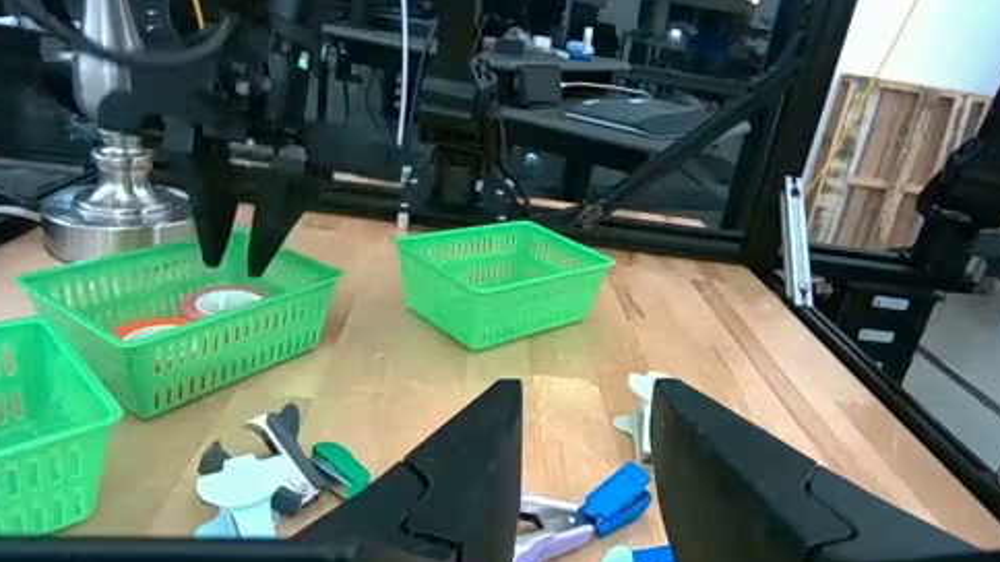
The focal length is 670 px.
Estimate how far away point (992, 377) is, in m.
2.739
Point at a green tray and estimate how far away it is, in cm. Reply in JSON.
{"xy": [472, 296], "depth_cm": 48.1}
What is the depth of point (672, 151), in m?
0.755
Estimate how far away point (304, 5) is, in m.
0.381
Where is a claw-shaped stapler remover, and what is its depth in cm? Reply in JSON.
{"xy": [569, 521], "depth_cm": 33.2}
